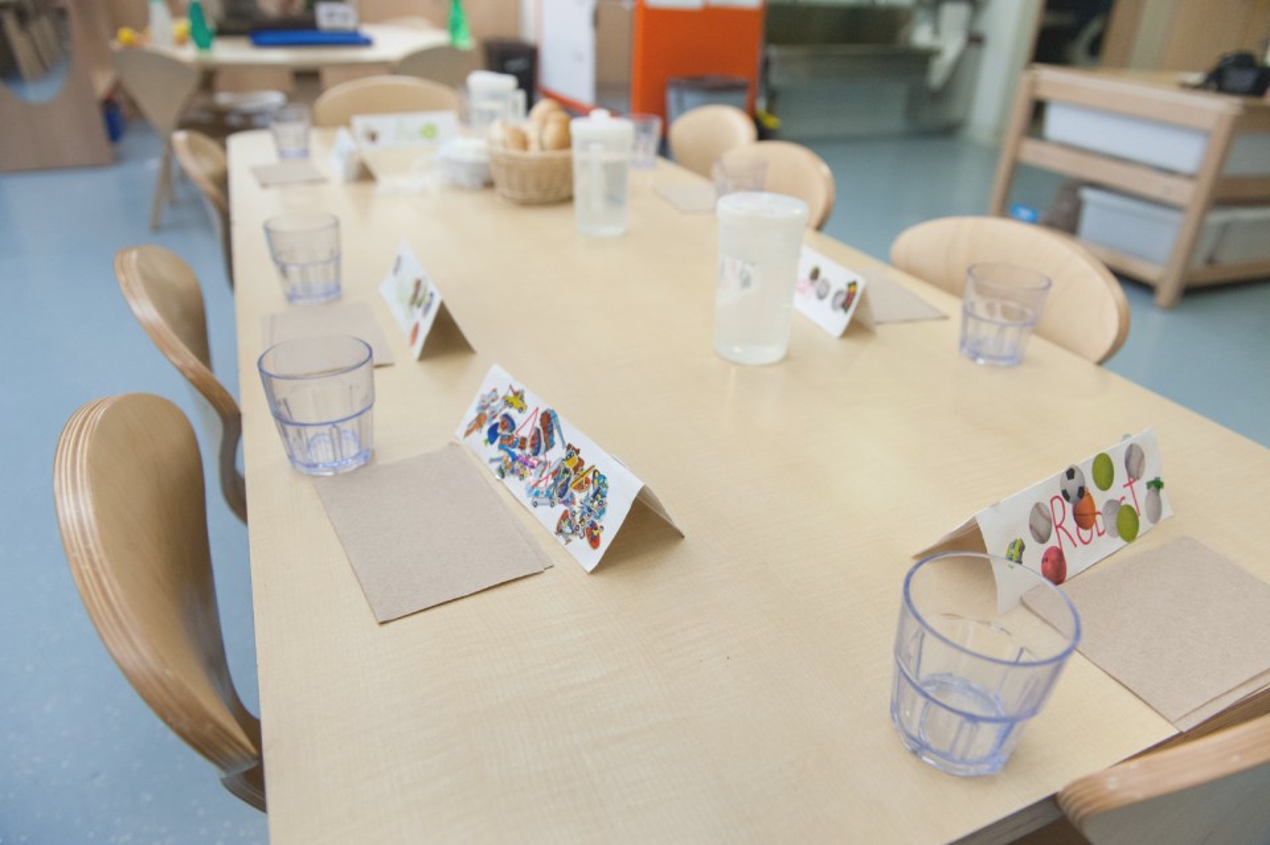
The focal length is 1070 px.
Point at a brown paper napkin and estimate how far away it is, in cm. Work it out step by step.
Location: (425, 530)
Edge pixels: (322, 501), (547, 560)
Apparent size = √((547 − 322)² + (560 − 501)²) = 233 px
Actual size ≈ 14.9 cm
Distance = focal length × actual size / apparent size = 1070 × 14.9 / 233 = 68.4 cm
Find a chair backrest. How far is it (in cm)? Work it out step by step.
Location: (152, 571)
Edge pixels: (97, 401), (255, 805)
Apparent size = √((255 − 97)² + (805 − 401)²) = 434 px
Actual size ≈ 25.3 cm
Distance = focal length × actual size / apparent size = 1070 × 25.3 / 434 = 62.4 cm
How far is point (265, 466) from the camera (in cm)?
75.4
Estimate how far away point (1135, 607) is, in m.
0.638
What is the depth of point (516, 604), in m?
0.633
